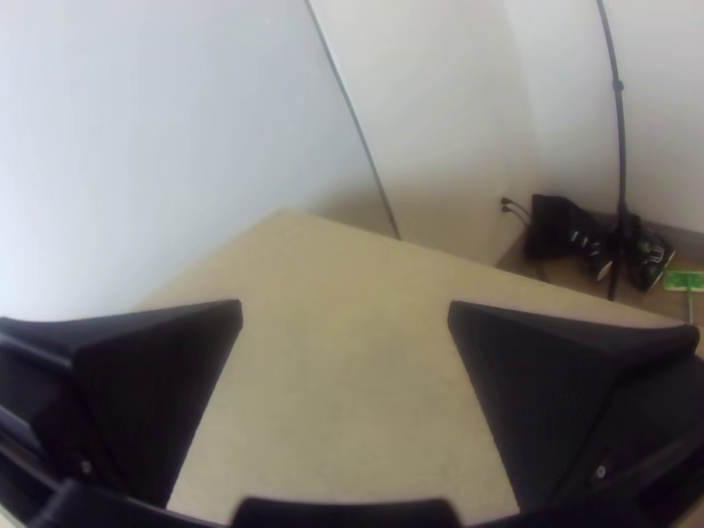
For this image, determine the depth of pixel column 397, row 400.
Approximately 20.6 cm
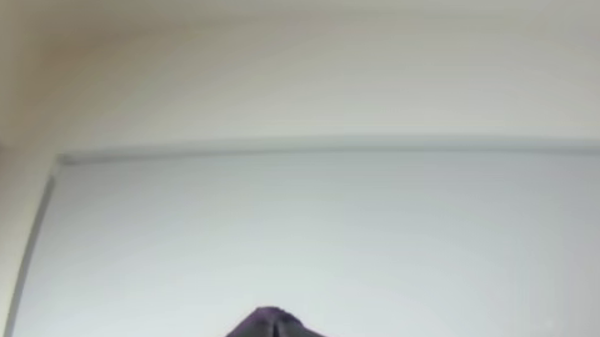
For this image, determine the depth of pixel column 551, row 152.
Approximately 76.8 cm
